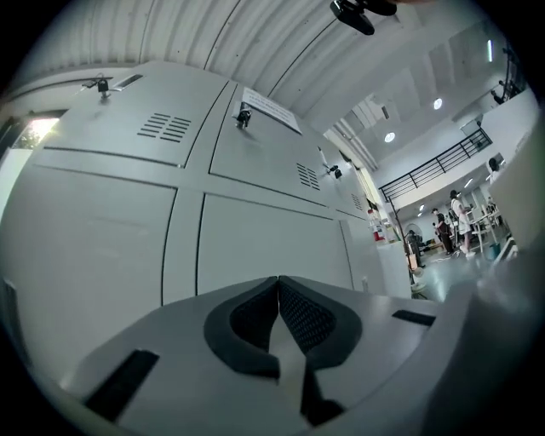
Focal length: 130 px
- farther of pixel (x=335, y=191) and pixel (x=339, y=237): pixel (x=335, y=191)
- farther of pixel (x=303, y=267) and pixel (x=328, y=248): pixel (x=328, y=248)
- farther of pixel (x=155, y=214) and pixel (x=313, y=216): pixel (x=313, y=216)
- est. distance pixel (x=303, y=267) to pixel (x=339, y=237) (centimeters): 13.8
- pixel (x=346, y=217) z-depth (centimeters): 32.3
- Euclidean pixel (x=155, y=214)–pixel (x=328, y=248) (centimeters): 25.7
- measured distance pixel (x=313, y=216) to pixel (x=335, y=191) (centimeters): 16.9
